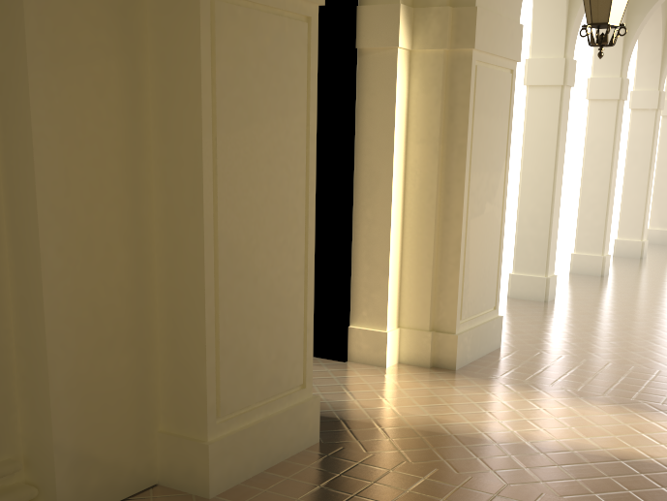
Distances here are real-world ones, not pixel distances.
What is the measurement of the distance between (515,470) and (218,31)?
401 cm

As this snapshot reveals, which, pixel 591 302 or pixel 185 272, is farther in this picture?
pixel 591 302

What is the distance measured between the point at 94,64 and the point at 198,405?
7.79 ft

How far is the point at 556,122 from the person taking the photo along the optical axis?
14.3 metres

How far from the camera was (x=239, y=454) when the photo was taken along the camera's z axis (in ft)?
20.8

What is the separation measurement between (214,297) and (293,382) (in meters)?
1.33

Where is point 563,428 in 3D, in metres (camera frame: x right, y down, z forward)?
(2.18, 1.67, 7.81)

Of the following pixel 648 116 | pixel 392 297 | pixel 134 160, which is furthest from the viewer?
pixel 648 116

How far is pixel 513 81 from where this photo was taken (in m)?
10.7

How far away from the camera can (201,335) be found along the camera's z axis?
19.7 ft

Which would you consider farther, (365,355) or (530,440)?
(365,355)

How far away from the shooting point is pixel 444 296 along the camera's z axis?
992 cm

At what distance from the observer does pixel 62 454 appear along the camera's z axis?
18.1 ft

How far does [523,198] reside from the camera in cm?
1470

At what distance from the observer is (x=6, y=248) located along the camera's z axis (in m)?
5.44

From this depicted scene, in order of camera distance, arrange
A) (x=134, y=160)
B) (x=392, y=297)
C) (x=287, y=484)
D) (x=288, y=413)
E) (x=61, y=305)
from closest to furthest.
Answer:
(x=61, y=305), (x=134, y=160), (x=287, y=484), (x=288, y=413), (x=392, y=297)

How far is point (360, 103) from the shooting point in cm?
984

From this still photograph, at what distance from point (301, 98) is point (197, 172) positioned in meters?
1.30

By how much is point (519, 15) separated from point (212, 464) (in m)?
7.01

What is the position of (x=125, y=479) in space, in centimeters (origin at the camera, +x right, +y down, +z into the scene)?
(-151, 164, 601)

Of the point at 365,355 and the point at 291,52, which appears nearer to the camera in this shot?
the point at 291,52

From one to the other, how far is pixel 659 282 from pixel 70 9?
1455 cm

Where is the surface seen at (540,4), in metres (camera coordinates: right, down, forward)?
(3.34, -3.90, 14.20)
